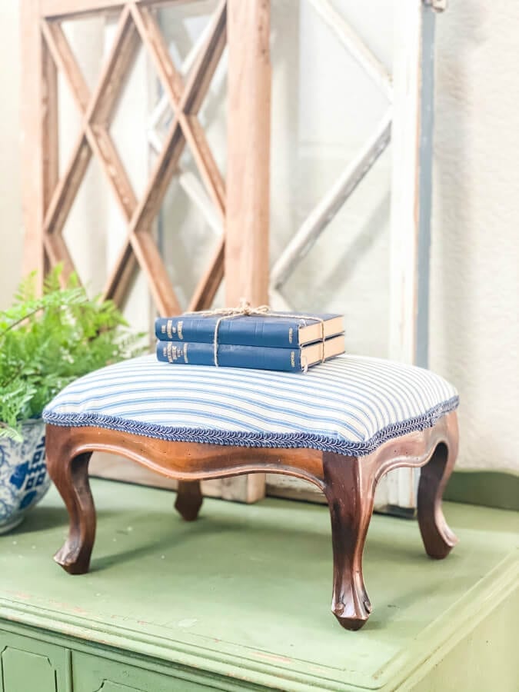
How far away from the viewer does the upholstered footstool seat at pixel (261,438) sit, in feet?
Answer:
roughly 4.6 ft
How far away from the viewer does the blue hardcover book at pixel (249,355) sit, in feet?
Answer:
roughly 4.8 ft
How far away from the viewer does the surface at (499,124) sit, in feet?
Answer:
roughly 5.9 ft
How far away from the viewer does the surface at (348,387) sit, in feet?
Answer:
roughly 4.6 ft
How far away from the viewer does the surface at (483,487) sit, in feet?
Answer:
roughly 6.0 ft
